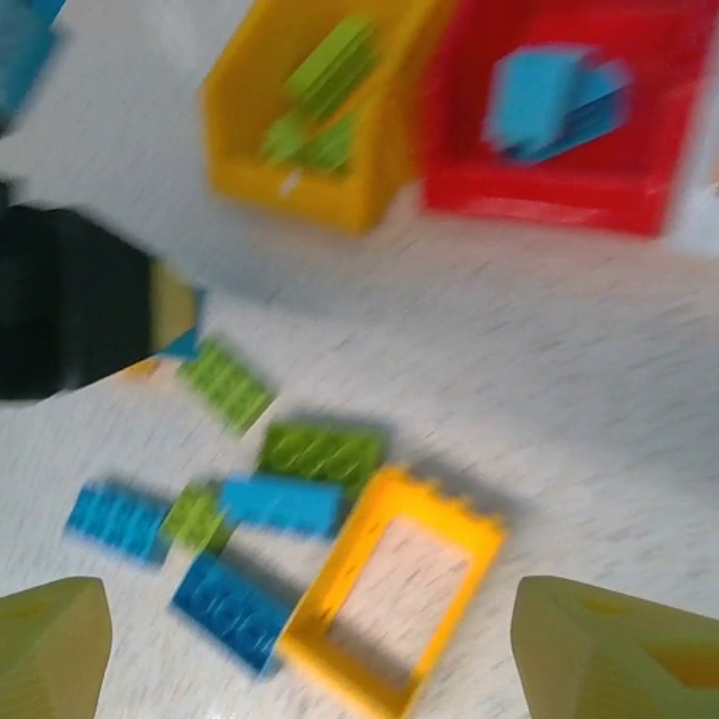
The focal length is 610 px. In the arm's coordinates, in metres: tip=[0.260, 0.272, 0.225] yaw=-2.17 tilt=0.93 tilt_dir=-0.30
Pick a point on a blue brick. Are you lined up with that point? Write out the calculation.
Blue brick: at (226, 604)
Going straight down, the gripper lands at: (480, 632)
Offset right in the image ≈ -0.119 m
Offset up in the image ≈ 0.014 m
Image right, in the arm's axes = (cos(yaw), sin(yaw)) = (cos(-2.17), sin(-2.17)) = (-0.564, -0.826)
Image up, in the arm's axes = (-sin(yaw), cos(yaw)) = (0.826, -0.564)
Move = offset right × image right + offset up × image up = -0.119 × (-0.564, -0.826) + 0.014 × (0.826, -0.564) = (0.079, 0.090) m
Goal = tip + move = (0.260, 0.272) + (0.079, 0.090) = (0.339, 0.362) m
Length of the move = √(0.079² + 0.090²) = 0.120 m
Lined up (within 0.02 m)? 0.120 ≥ 0.02, so no
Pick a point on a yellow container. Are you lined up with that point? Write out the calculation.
Yellow container: at (278, 35)
Going straight down, the gripper lands at: (480, 632)
Offset right in the image ≈ -0.076 m
Offset up in the image ≈ 0.352 m
Image right, in the arm's axes = (cos(yaw), sin(yaw)) = (cos(-2.17), sin(-2.17)) = (-0.564, -0.826)
Image up, in the arm's axes = (-sin(yaw), cos(yaw)) = (0.826, -0.564)
Move = offset right × image right + offset up × image up = -0.076 × (-0.564, -0.826) + 0.352 × (0.826, -0.564) = (0.334, -0.136) m
Goal = tip + move = (0.260, 0.272) + (0.334, -0.136) = (0.594, 0.136) m
Length of the move = √(0.334² + (-0.136)²) = 0.361 m
Lined up (within 0.02 m)? 0.361 ≥ 0.02, so no
